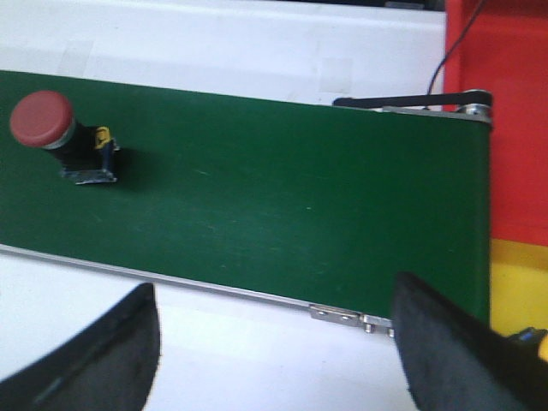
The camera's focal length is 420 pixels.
**Question:** is the red button at (40, 119) on the gripper's right side
Answer yes or no.
**Answer:** No.

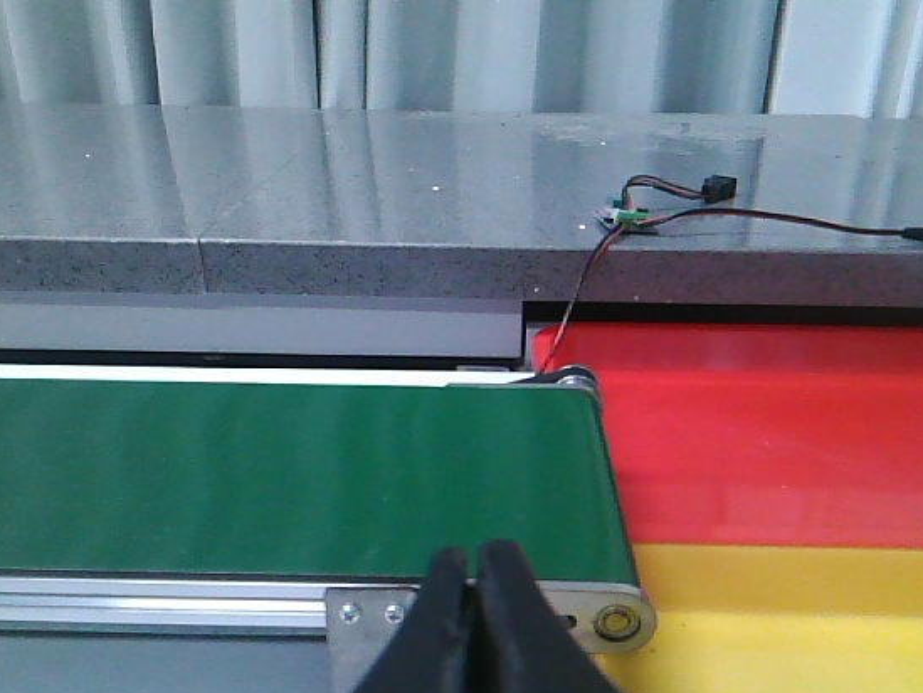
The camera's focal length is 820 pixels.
**Question:** is the red tray at (806, 436) on the gripper's right side
Answer yes or no.
**Answer:** Yes.

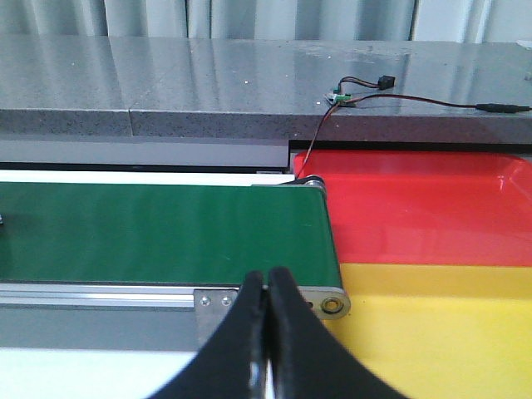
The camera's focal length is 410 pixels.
**Question:** is the yellow tray at (442, 332) on the gripper's right side
Answer yes or no.
**Answer:** Yes.

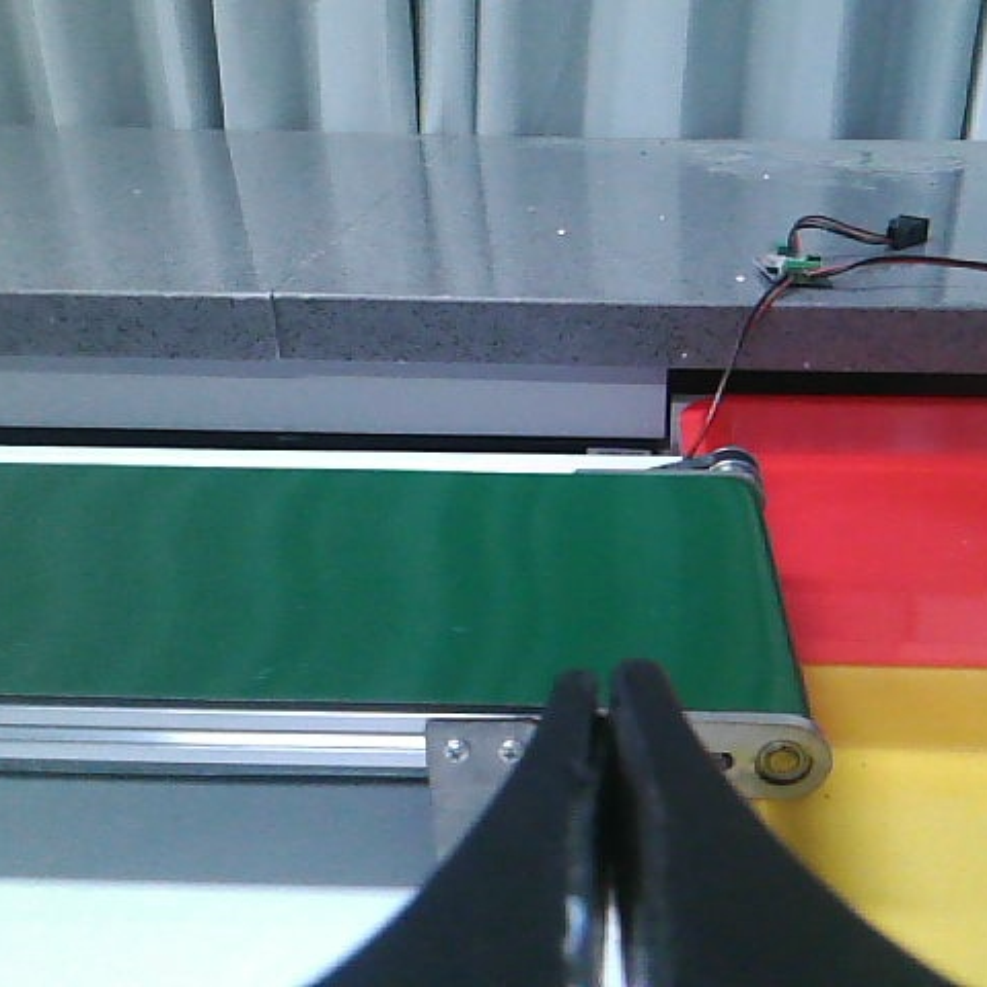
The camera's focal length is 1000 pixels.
**Question:** is the red tray at (963, 533) on the gripper's right side
Answer yes or no.
**Answer:** Yes.

